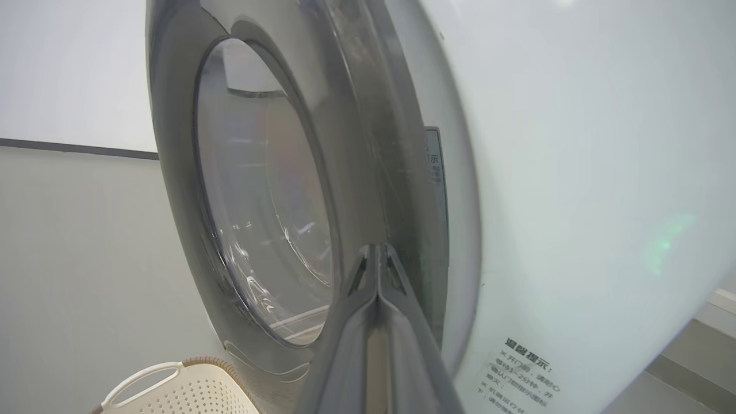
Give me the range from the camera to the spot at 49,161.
I'd estimate 113.9 centimetres.
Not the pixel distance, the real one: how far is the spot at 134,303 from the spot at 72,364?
~17.0 centimetres
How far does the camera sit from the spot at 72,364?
It's about 52.2 centimetres away.
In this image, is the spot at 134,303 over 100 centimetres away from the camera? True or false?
False
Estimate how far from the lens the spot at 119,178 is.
117.1 centimetres, roughly.
